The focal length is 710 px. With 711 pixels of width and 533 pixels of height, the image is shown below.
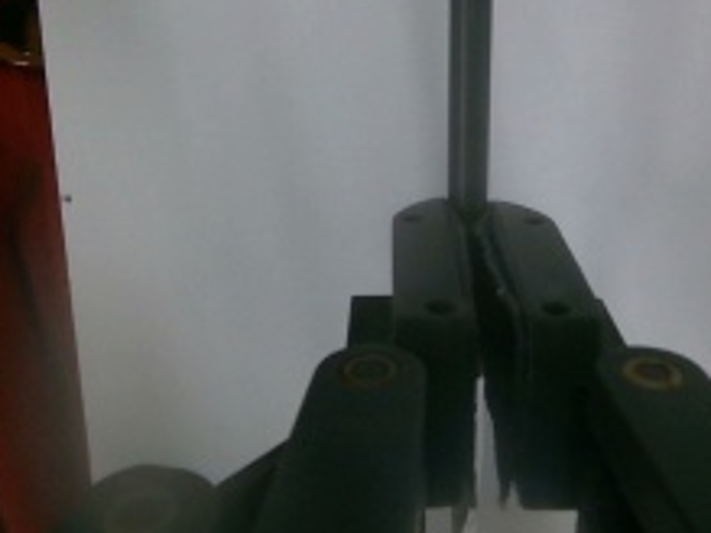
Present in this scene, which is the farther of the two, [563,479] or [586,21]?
[586,21]

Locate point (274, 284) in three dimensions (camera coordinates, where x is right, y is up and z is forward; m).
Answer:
(-0.018, -0.004, 0.166)

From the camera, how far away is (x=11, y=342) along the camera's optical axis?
23.3 cm

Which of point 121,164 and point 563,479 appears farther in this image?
point 121,164

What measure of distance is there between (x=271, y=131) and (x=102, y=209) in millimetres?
48

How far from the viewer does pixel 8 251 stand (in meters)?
0.238

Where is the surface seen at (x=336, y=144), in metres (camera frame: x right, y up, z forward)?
(-0.004, 0.028, 0.162)

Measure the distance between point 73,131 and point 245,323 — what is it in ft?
0.222

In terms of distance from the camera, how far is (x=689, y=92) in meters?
0.141

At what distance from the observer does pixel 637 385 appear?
63mm

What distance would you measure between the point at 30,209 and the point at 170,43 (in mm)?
102

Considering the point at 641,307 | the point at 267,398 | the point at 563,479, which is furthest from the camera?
the point at 267,398

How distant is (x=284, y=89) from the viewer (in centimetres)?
16.7

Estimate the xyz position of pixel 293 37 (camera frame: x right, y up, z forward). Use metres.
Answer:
(-0.014, 0.055, 0.166)

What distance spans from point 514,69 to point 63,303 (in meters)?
0.168

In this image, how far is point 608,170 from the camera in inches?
5.73

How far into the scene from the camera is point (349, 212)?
161 millimetres

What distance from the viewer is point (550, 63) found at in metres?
0.149

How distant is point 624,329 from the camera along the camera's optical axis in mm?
144

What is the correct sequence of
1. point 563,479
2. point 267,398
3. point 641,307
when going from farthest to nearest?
point 267,398 > point 641,307 > point 563,479

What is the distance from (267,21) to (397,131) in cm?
4.3

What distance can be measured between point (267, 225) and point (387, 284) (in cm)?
3.2
